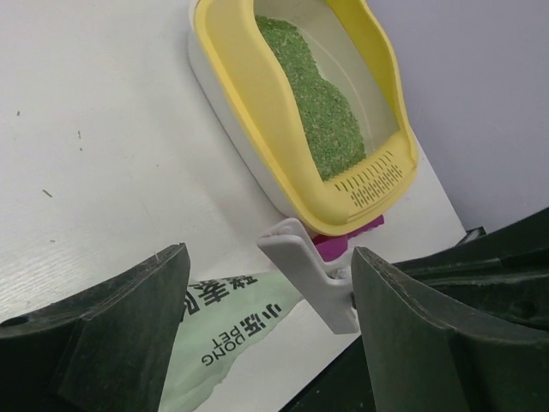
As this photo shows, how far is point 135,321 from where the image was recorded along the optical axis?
9.6cm

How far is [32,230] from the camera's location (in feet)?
1.240

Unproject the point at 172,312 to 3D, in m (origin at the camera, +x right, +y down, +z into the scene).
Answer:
(-0.035, 0.036, 0.127)

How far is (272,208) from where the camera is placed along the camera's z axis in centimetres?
53.1

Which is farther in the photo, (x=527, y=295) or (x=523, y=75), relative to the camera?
(x=523, y=75)

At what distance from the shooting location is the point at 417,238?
674mm

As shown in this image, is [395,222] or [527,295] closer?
[527,295]

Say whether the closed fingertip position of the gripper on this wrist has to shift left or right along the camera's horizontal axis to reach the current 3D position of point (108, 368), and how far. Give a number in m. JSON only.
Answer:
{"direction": "left", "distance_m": 0.035}

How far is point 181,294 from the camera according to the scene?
13.9cm

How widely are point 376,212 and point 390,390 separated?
0.437 meters

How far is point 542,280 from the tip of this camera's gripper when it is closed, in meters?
0.118

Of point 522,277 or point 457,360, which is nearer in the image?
point 457,360

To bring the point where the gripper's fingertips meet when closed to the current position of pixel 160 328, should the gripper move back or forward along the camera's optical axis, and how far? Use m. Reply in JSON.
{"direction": "back", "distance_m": 0.034}

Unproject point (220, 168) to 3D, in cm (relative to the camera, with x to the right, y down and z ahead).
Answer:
(-7.4, -5.0, 50.7)

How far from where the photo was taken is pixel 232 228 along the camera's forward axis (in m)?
0.491

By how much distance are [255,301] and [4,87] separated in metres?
0.364

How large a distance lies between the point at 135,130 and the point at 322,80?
33.0cm

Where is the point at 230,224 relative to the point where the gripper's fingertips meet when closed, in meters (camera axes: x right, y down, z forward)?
(-0.057, 0.006, 0.342)

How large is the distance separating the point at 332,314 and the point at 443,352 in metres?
0.153

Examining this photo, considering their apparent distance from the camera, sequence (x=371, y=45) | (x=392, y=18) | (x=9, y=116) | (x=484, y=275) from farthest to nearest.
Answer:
(x=392, y=18) → (x=371, y=45) → (x=9, y=116) → (x=484, y=275)

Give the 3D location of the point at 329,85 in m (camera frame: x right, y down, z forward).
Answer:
(0.096, -0.208, 0.642)

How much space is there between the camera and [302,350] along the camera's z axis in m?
0.491

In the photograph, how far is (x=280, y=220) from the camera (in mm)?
531

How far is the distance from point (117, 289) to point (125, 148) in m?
0.391

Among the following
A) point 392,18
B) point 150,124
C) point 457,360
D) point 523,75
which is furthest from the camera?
point 392,18

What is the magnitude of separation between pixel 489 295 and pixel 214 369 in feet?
0.544

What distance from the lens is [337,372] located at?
0.507m
